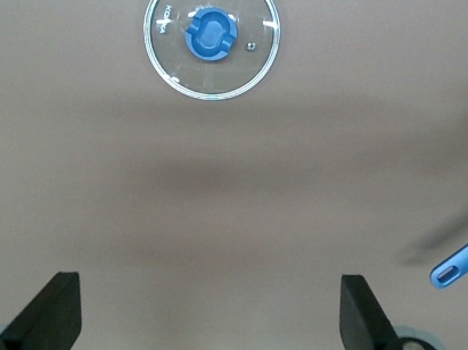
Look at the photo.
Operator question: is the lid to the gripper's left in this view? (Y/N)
Y

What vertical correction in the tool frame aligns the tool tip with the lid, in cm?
12.9 cm up

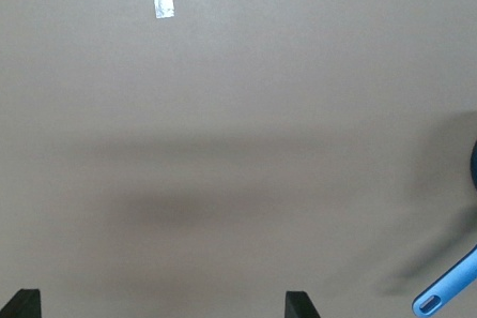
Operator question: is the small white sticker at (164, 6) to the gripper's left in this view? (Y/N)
Y

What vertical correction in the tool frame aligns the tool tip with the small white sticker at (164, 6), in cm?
20.4 cm up

